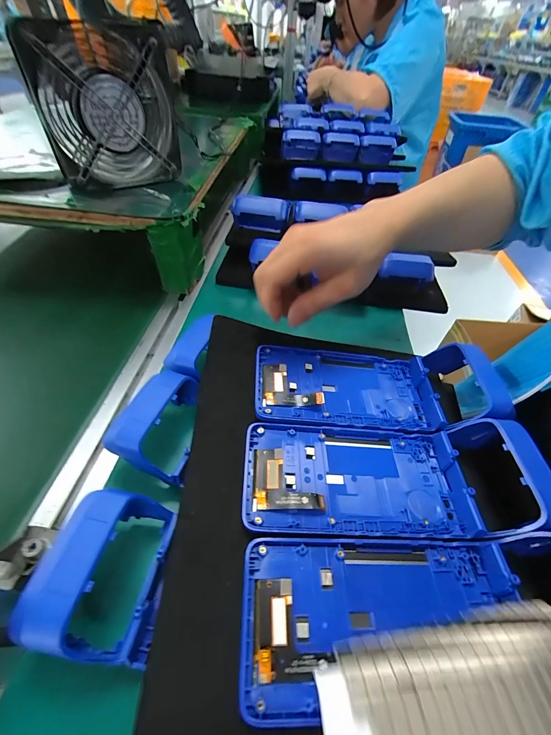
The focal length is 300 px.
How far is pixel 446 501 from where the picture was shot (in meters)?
0.23

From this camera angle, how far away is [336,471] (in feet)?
0.78

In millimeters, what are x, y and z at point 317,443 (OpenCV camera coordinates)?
(35, 63, 247)

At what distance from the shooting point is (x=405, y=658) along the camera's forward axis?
117 mm

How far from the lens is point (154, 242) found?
380 mm

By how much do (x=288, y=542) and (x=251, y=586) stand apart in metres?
0.03

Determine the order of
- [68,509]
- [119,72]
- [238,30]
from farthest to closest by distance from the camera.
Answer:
1. [238,30]
2. [119,72]
3. [68,509]

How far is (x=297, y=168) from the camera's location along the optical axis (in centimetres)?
67.6

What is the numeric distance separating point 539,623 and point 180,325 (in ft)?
1.28

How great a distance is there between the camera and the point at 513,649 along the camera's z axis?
12.3cm

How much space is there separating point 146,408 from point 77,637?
14.5 cm

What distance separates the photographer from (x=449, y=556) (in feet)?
0.67

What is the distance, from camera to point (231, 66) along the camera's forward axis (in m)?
0.90

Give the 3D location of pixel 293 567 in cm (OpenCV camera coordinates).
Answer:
(1.1, 12.6, 18.8)

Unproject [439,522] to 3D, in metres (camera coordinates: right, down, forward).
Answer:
(0.118, 0.112, 0.218)

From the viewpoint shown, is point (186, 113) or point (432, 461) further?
point (186, 113)

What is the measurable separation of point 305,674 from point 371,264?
0.28m

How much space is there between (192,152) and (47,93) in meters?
0.32

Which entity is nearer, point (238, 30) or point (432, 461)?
point (432, 461)

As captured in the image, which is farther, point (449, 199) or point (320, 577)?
point (449, 199)

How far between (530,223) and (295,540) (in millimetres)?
361

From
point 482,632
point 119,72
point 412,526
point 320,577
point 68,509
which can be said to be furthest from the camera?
point 119,72

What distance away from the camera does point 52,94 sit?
34.2cm
